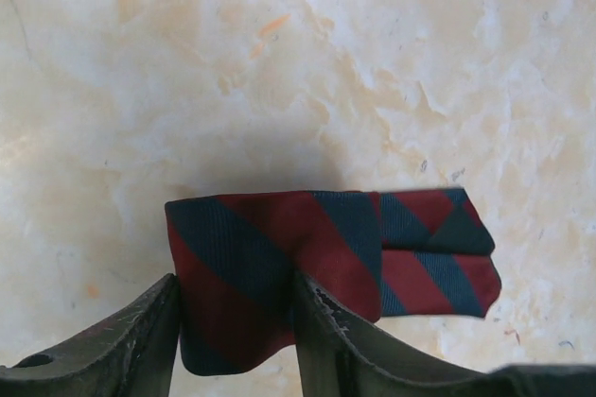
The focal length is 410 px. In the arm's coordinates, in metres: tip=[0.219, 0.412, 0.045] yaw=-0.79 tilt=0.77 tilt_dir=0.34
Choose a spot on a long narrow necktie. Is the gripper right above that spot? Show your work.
Long narrow necktie: at (393, 249)
Where the gripper would land: (236, 282)
Gap right in the picture ≈ 0.094 m
Gap up in the picture ≈ -0.002 m
Picture right, in the arm's axes = (cos(yaw), sin(yaw)) = (cos(-0.79), sin(-0.79)) = (0.704, -0.710)
Picture up, in the arm's axes = (-sin(yaw), cos(yaw)) = (0.710, 0.704)
Move = gap right × picture right + gap up × picture up = 0.094 × (0.704, -0.710) + (-0.002) × (0.710, 0.704) = (0.065, -0.068) m
Goal = tip + move = (0.219, 0.412) + (0.065, -0.068) = (0.284, 0.344) m
Distance to move = √(0.065² + (-0.068)²) = 0.094 m
Lined up (within 0.02 m)? 0.094 ≥ 0.02, so no
